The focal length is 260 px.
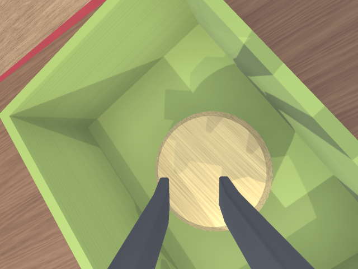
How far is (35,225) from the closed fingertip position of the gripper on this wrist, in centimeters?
21.1

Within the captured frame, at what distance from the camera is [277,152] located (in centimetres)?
20.4

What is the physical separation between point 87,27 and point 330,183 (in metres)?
0.20

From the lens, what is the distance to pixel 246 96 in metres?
0.21

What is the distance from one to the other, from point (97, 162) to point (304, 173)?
0.17 metres

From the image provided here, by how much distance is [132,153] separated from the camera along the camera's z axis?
0.24 meters

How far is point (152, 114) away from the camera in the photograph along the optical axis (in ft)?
0.79

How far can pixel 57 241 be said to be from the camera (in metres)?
0.27

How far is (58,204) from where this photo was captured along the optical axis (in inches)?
6.48

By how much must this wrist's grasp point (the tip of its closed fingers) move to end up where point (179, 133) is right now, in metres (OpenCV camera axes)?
(-0.008, -0.034, 0.039)

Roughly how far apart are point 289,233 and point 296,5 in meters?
0.18

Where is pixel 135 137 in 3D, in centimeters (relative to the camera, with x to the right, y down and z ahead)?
(-4.0, 0.2, 24.5)

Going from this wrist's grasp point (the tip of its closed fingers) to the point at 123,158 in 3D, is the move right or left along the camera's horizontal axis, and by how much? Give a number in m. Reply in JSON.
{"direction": "left", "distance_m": 0.060}

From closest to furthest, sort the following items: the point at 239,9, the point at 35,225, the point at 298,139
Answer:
the point at 298,139 → the point at 239,9 → the point at 35,225

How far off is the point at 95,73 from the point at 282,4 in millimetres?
159

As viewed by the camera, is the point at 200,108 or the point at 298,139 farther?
the point at 200,108

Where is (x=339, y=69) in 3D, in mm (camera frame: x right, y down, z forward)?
(120, -48, 198)

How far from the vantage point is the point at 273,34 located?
214 millimetres

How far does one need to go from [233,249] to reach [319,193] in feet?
0.26

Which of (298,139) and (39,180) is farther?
(298,139)

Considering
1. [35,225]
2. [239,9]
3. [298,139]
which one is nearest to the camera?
[298,139]

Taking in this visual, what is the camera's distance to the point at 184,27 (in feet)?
0.73

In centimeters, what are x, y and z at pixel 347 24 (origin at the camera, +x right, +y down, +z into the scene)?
(12.6, -8.2, 19.8)

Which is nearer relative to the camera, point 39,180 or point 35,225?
point 39,180

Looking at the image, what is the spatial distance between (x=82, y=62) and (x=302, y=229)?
0.652 ft

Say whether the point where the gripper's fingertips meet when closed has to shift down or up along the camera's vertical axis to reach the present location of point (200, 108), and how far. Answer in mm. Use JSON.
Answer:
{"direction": "up", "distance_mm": 56}

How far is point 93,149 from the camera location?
0.795 ft
